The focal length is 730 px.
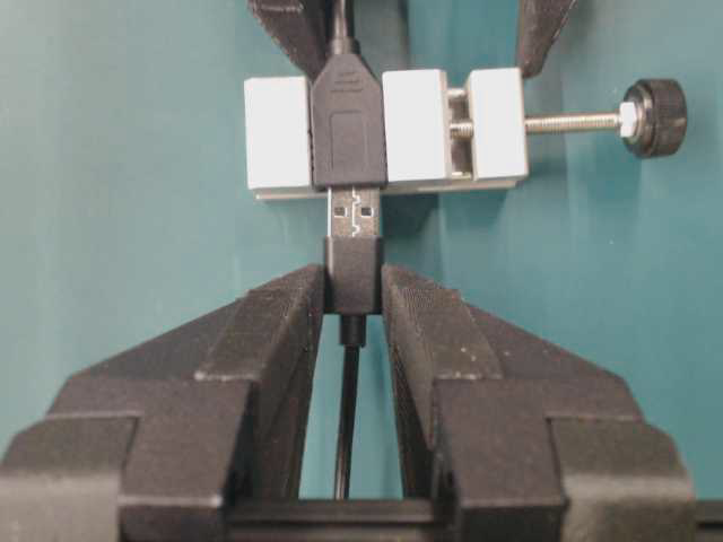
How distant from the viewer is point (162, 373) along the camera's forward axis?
0.284ft

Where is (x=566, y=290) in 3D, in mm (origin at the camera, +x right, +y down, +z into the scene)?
(53, 2, 186)

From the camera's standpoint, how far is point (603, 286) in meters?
0.186

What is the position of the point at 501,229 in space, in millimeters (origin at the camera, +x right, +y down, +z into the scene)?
(36, -13, 188)

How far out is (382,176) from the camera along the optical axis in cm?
16.8

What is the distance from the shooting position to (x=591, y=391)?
0.084 m

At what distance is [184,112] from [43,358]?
0.236ft

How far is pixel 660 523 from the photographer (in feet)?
0.226

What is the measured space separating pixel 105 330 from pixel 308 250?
0.181 feet

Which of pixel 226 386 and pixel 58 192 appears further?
pixel 58 192

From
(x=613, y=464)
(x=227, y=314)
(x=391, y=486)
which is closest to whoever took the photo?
(x=613, y=464)

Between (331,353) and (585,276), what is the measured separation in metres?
0.068

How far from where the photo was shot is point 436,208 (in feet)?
0.619

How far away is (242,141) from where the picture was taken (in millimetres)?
187

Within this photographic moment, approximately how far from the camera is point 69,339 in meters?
0.185

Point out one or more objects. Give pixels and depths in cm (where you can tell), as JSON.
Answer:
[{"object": "white block", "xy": [420, 125], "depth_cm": 15.4}, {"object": "female connector", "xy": [348, 123], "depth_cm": 16.8}, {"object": "USB cable", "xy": [353, 272]}]

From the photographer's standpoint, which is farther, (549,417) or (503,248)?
(503,248)

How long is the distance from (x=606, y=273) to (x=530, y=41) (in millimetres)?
63
